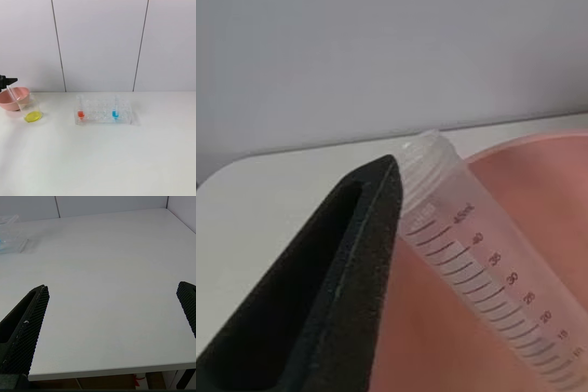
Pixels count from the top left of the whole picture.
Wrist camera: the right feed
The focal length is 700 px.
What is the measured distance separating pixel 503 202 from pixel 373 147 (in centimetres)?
10.9

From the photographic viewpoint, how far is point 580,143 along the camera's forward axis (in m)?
0.237

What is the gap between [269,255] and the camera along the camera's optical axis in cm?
34.0

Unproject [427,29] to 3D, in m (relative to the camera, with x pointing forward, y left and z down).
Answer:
(0.285, -0.015, -0.067)

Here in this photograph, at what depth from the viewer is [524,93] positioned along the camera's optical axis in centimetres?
31.9

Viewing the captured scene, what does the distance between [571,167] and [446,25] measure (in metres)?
0.081

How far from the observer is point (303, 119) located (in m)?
0.338

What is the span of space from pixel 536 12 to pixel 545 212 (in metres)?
0.081

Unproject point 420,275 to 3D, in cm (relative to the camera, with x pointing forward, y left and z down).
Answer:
(24.6, -1.1, 2.8)

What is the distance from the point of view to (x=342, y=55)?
0.299 meters

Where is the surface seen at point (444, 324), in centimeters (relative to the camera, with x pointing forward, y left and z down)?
(25.7, -2.0, 4.7)

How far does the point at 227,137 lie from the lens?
34.9cm

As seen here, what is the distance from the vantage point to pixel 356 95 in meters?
0.321

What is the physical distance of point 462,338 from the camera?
0.261 metres

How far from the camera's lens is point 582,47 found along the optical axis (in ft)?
0.956
